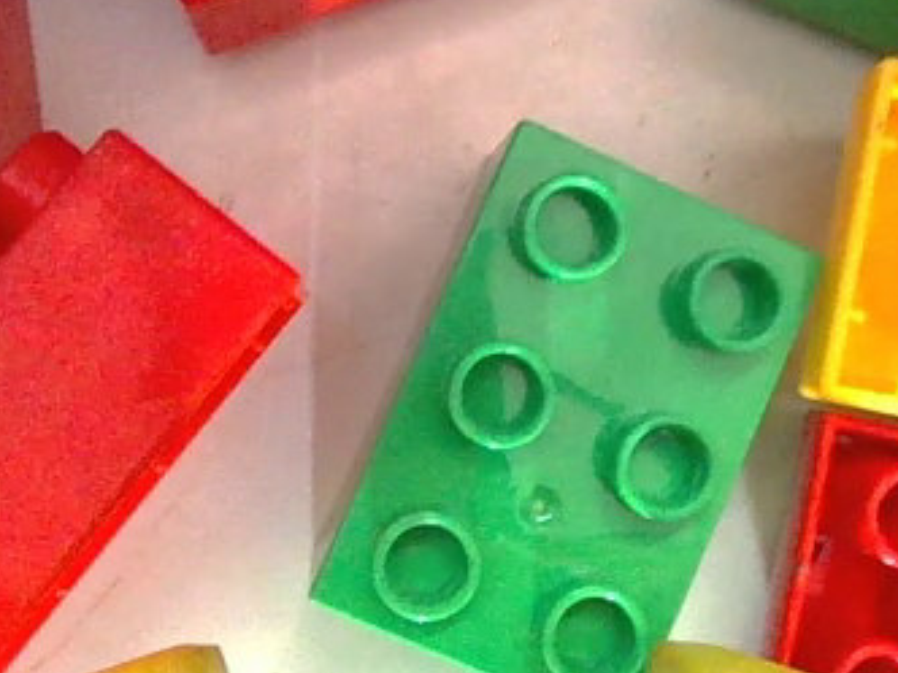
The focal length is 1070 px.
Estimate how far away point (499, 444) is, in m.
0.090
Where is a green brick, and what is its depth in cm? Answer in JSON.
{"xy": [577, 406], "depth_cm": 9.3}
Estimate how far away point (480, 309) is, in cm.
9.3
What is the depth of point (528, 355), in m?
0.090
